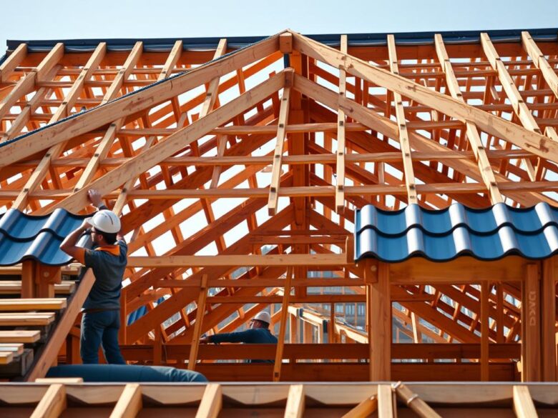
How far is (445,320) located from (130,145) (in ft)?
19.1

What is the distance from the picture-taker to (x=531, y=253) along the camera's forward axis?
688cm

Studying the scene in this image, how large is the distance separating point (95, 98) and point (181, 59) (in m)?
1.96

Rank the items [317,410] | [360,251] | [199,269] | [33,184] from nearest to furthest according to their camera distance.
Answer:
[317,410]
[360,251]
[33,184]
[199,269]

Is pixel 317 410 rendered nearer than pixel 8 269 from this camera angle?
Yes

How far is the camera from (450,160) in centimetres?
974

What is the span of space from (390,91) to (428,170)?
4.69 feet

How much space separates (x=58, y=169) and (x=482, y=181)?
17.2 ft

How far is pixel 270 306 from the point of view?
2125 cm

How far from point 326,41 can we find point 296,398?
8.65 meters

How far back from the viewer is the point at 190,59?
1302 cm

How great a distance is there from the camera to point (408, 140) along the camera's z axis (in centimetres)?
987

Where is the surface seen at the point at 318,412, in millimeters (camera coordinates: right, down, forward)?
(222, 1142, 5173)

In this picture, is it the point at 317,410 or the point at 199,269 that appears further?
the point at 199,269

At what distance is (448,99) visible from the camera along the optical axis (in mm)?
10448

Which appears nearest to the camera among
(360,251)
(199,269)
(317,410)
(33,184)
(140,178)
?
(317,410)

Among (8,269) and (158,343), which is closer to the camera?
(8,269)

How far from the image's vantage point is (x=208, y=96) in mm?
11206

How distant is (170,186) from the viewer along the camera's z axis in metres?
11.8

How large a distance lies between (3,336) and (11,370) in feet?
1.12

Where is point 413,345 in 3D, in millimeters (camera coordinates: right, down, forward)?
(1720, 1752, 11859)

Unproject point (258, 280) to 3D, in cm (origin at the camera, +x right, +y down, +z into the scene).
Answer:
(-28, 99, 1276)

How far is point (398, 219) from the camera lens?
24.5 feet
